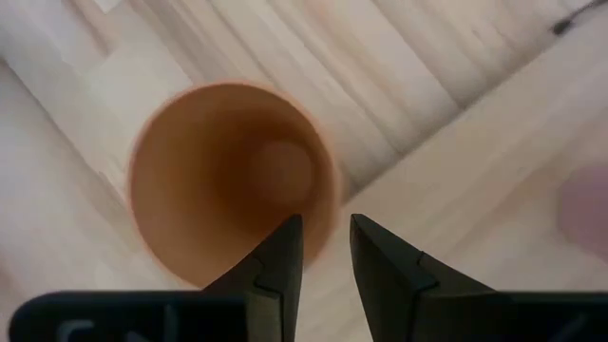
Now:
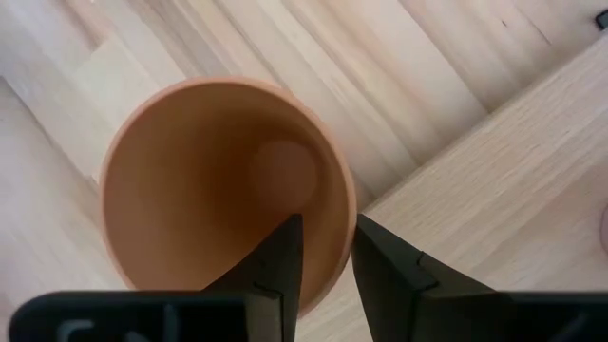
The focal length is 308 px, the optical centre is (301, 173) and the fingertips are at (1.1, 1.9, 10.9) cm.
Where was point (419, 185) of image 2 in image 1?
[398, 174]
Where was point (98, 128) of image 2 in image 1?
[112, 127]
